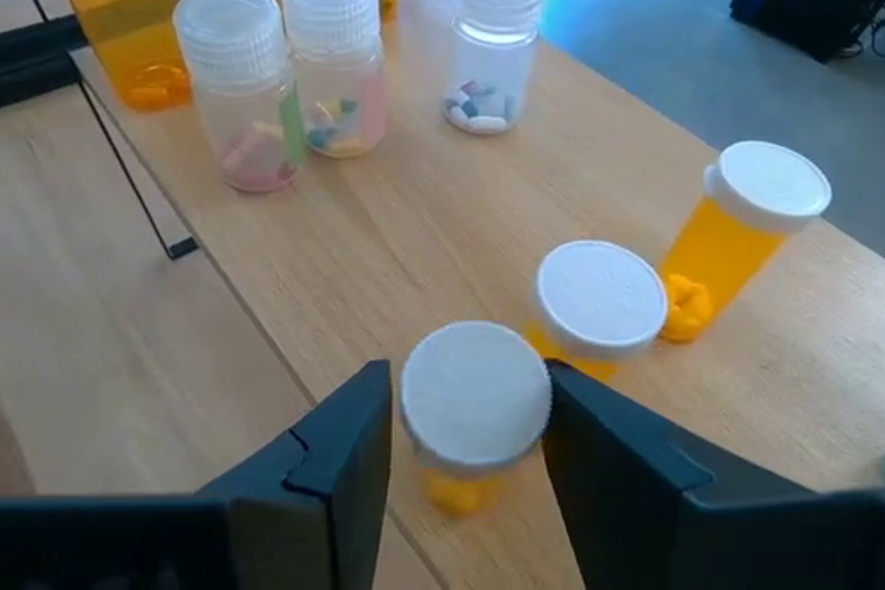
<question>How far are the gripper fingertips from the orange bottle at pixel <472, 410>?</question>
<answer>1.8cm</answer>
